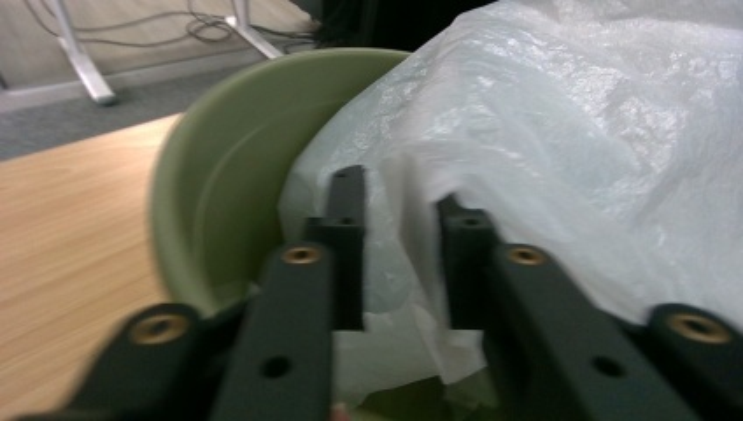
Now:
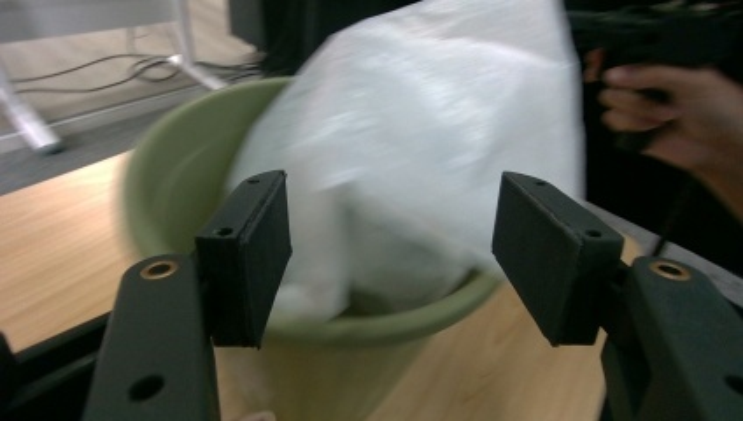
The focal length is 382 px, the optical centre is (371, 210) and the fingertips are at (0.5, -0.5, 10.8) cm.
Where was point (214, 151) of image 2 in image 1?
[275, 130]
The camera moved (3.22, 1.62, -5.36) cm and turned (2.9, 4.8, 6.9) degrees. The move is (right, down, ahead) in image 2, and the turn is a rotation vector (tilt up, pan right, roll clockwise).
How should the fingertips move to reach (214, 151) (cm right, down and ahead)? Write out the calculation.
Match in image 1: (275, 130)
Lens distortion: small
Corrected for the turn = (275, 130) rotated by (-2.9, -4.8, -6.9) degrees = (233, 162)
Parallax in x = 233 - 214 = 19 px
Pixels from centre = 233 - 371 = -138 px
Depth = (focal length · move right - pixels from centre · move ahead) / parallax = (382 · 3.22 - (-138) · (-5.36)) / 19 = (1230.04 - 739.68) / 19 = 490.36 / 19 = 25.8 cm
Right of the camera = (x - centre x) · depth / focal length = (214 - 371) · 25.8 / 382 = -10.6 cm
Down from the camera = (y - centre y) · depth / focal length = (151 - 210) · 25.8 / 382 = -4.0 cm
From the fingertips = (right, down, depth) - fingertips = (-10.6, -4.0, 25.8) - (0.5, -0.5, 10.8) = (-11.1, -3.5, 15.0) cm
Would closing now pinch that exact spot? no
